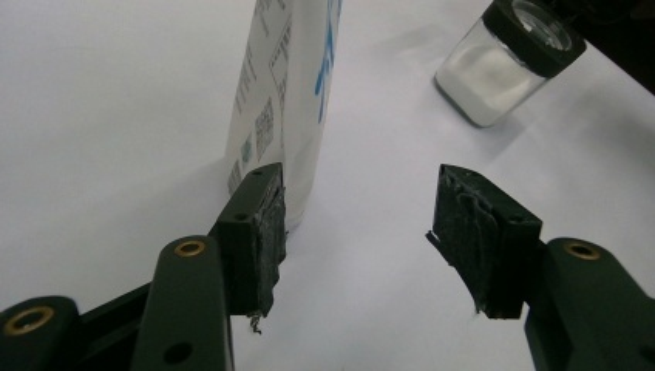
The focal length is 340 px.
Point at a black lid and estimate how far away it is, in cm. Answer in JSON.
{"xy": [543, 51], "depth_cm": 23.4}
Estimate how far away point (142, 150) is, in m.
0.18
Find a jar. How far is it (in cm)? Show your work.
Position in the image: (519, 47)
Endpoints: (473, 26), (535, 89)
Span in pixels = √((535 - 473)² + (89 - 26)²) = 88 px
Real span ≈ 6.9 cm
Distance = focal length · real span / span in pixels = 340 · 6.9 / 88 = 26.7 cm
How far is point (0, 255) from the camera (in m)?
0.14
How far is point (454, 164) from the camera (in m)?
0.27
